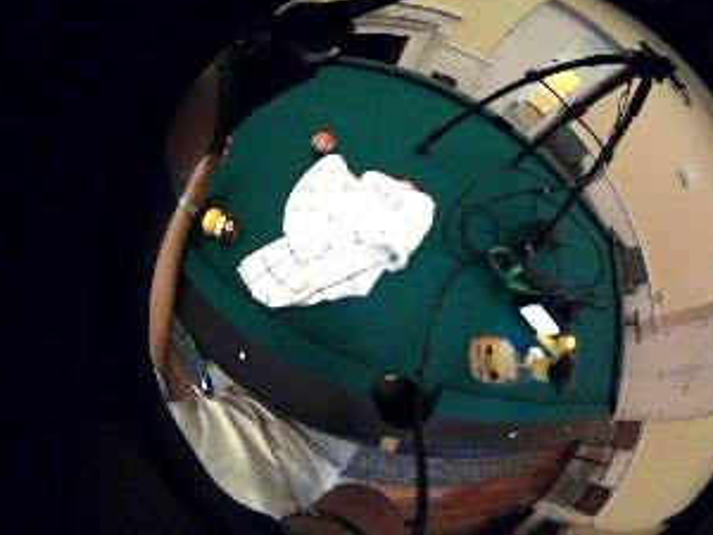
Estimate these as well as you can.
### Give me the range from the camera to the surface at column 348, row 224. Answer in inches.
approximately 13.1 in

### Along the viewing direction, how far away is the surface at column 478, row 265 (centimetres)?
approximately 37.1 cm

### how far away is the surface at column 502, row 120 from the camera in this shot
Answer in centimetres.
approximately 55.9 cm

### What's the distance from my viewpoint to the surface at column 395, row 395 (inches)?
approximately 10.9 in

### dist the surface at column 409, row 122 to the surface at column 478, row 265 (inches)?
approximately 21.5 in

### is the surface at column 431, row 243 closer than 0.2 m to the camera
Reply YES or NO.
NO

